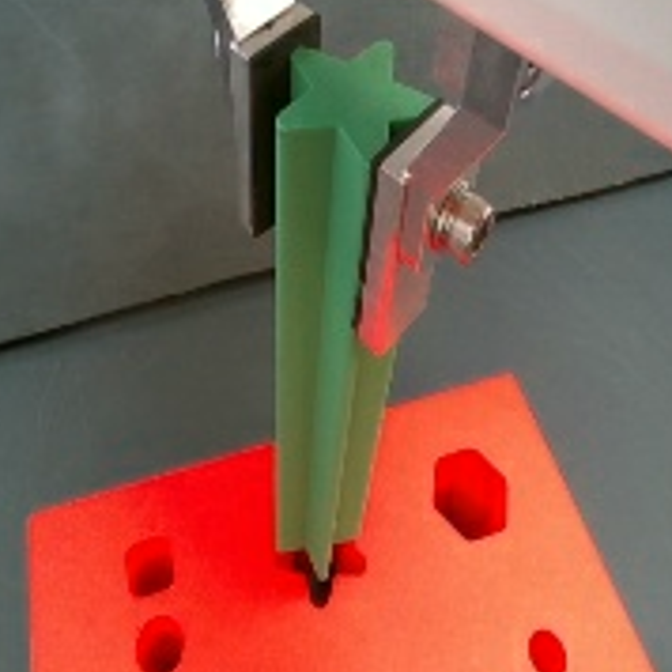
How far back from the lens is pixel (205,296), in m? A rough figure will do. The range from the camera to pixel (205,296) is 0.37 m.
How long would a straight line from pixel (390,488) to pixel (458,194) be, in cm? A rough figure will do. The distance of pixel (390,488) from pixel (458,194) is about 16 cm.
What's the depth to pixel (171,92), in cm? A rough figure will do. From the lens, pixel (171,92) is about 34 cm away.
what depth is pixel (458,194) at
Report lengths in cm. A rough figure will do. From the viewpoint of this photo, pixel (458,194) is 11 cm away.
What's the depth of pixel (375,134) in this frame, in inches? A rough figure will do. Pixel (375,134) has a depth from the camera of 5 in.
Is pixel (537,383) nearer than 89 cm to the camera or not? Yes
